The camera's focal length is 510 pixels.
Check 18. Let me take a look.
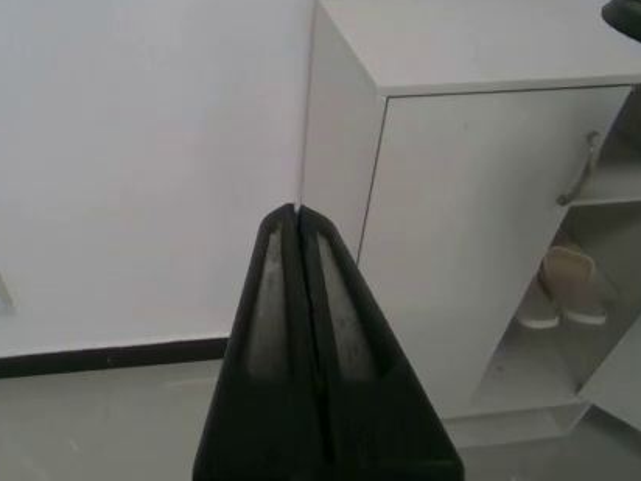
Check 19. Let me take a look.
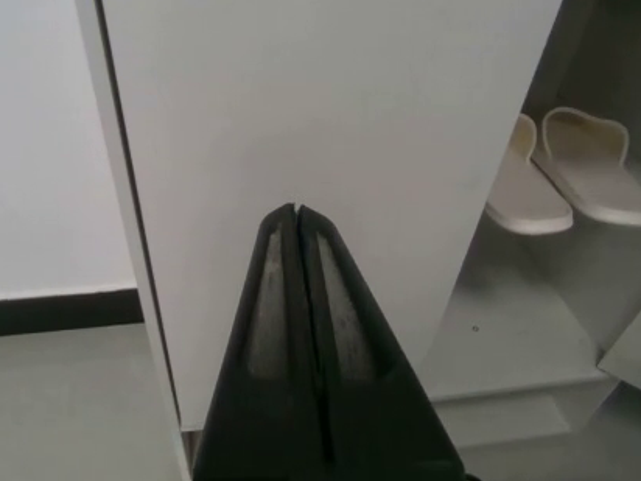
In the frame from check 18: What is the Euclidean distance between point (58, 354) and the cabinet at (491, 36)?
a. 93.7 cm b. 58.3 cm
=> a
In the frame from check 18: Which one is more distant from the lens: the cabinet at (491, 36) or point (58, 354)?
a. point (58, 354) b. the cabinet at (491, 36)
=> a
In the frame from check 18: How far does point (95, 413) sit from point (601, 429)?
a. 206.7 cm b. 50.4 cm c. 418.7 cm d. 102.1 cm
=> d
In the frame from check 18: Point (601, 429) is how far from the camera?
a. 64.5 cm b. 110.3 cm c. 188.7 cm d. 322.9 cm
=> b
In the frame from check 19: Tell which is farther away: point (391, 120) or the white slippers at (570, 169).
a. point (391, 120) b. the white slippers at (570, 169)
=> b
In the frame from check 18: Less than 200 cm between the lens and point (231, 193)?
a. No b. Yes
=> b
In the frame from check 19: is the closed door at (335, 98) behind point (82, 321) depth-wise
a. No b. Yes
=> a
